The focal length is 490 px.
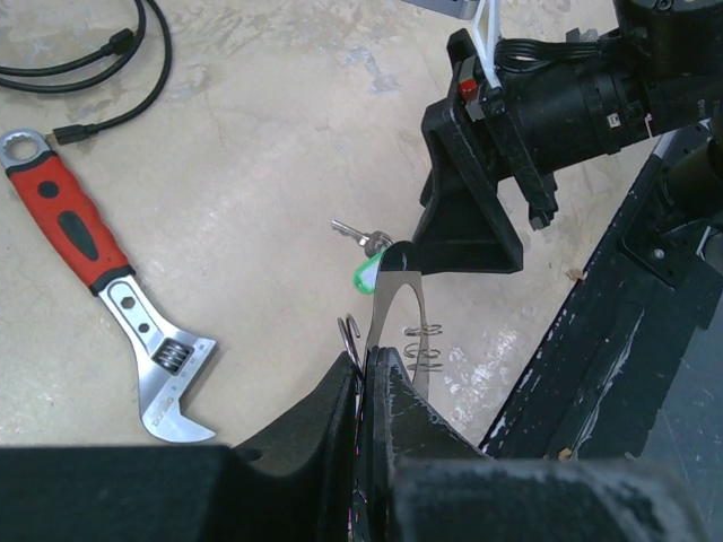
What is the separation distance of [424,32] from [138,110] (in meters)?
0.274

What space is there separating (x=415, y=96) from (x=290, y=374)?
0.899 ft

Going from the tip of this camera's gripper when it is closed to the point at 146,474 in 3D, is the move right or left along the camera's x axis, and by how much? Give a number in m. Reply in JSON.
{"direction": "left", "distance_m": 0.018}

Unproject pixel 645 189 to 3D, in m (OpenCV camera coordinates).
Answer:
(0.283, -0.082, 0.462)

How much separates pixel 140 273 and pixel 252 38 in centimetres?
22.9

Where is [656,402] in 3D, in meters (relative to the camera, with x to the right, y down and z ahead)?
(0.247, 0.110, 0.385)

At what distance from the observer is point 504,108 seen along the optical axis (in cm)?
21.7

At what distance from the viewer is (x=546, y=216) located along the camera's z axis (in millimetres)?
258

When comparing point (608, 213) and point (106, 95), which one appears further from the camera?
point (608, 213)

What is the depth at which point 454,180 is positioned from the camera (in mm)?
245

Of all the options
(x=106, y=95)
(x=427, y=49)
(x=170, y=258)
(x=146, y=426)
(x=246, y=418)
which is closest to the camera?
(x=146, y=426)

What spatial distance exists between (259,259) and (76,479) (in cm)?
34.3

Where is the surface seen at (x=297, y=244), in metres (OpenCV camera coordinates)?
(-0.049, -0.020, 0.380)

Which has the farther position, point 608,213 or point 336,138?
point 608,213

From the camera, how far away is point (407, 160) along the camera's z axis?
42.4 cm

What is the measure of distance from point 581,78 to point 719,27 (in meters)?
0.066

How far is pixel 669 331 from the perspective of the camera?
410mm

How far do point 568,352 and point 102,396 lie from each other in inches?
13.59

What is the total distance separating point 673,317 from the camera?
1.363ft

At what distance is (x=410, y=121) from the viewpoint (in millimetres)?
438

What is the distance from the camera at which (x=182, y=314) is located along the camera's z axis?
0.348 m

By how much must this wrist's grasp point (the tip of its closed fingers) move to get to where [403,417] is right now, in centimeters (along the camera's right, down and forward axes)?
(0.5, 0.2, -5.7)

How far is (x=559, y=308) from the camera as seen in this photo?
408 millimetres

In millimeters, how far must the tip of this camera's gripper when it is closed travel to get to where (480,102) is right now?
134

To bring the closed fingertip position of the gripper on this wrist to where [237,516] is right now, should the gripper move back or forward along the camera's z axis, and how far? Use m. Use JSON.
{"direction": "back", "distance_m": 0.110}

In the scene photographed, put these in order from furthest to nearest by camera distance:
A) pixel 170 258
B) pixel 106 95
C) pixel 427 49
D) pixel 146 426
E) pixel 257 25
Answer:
1. pixel 427 49
2. pixel 257 25
3. pixel 106 95
4. pixel 170 258
5. pixel 146 426

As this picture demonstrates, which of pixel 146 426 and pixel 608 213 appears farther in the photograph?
pixel 608 213
